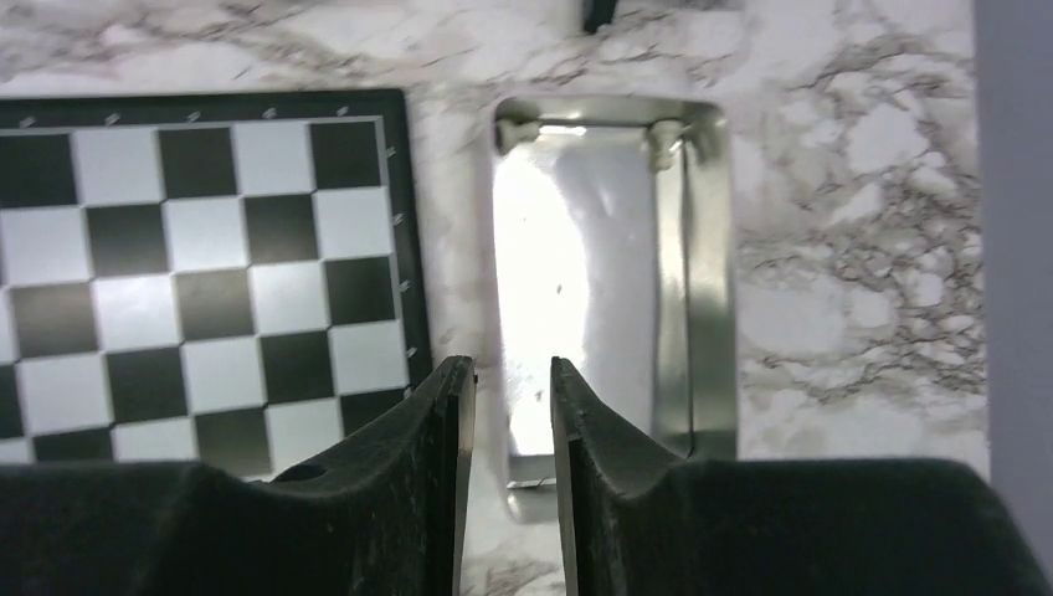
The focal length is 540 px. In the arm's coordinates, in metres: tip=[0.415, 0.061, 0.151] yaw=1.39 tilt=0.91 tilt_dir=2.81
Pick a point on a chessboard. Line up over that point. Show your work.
Chessboard: at (214, 313)
Going straight down, the gripper lands at: (473, 343)
Offset right in the image: about -0.118 m
Offset up in the image: about 0.016 m
Image right, in the arm's axes = (cos(yaw), sin(yaw)) = (cos(1.39), sin(1.39)) = (0.180, 0.984)
Image up, in the arm's axes = (-sin(yaw), cos(yaw)) = (-0.984, 0.180)
Move = offset right * image right + offset up * image up = -0.118 * (0.180, 0.984) + 0.016 * (-0.984, 0.180) = (-0.037, -0.113) m
Target = tip + move = (0.415, 0.061) + (-0.037, -0.113) = (0.378, -0.052) m
Distance to move = sqrt((-0.037)^2 + (-0.113)^2) = 0.119 m
Lined up to begin with (within 0.02 m)? 0.119 >= 0.02, so no
